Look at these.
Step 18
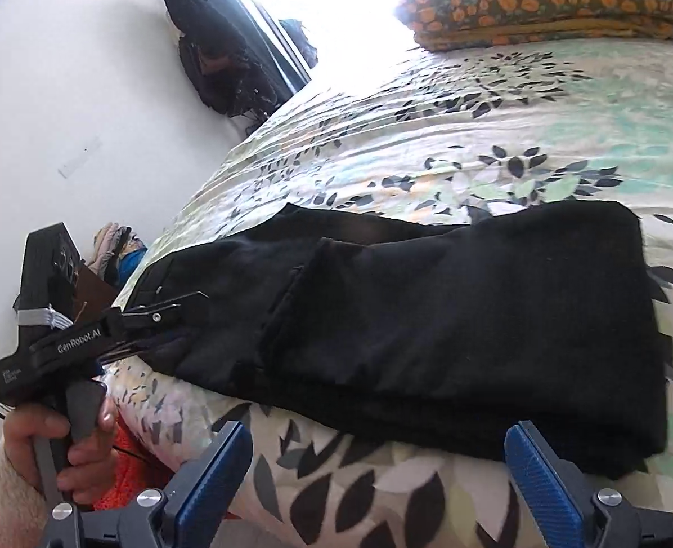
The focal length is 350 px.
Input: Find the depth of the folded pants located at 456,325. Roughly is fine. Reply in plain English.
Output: The estimated depth of the folded pants located at 456,325 from the camera is 169 mm.
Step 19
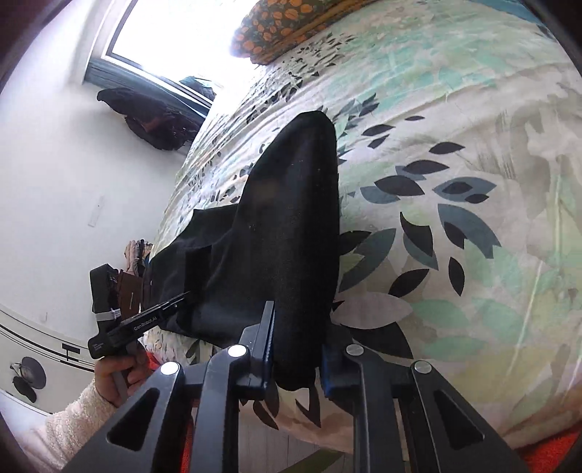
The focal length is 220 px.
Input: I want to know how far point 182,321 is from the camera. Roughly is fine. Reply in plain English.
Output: The distance from the camera to point 182,321 is 289 mm.
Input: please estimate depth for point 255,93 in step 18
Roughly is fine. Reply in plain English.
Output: Point 255,93 in step 18 is at a depth of 2383 mm.
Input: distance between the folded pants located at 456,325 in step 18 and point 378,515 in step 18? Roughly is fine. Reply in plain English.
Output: Point 378,515 in step 18 lies at a distance from the folded pants located at 456,325 in step 18 of about 116 mm.
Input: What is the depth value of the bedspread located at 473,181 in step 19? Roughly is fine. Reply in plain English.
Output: The camera sees the bedspread located at 473,181 in step 19 at a depth of 119 mm.
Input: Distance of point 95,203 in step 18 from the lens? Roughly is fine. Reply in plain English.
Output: By my estimate, point 95,203 in step 18 is 1729 mm from the camera.
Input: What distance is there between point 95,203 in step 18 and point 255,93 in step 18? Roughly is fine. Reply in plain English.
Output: A straight line from point 95,203 in step 18 to point 255,93 in step 18 would be 1398 mm long.
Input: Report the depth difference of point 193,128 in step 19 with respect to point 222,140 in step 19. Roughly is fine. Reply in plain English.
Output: The depth offset of point 193,128 in step 19 relative to point 222,140 in step 19 is 1562 mm.
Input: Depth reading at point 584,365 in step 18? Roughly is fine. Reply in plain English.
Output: The distance between the camera and point 584,365 in step 18 comes out to 119 mm.
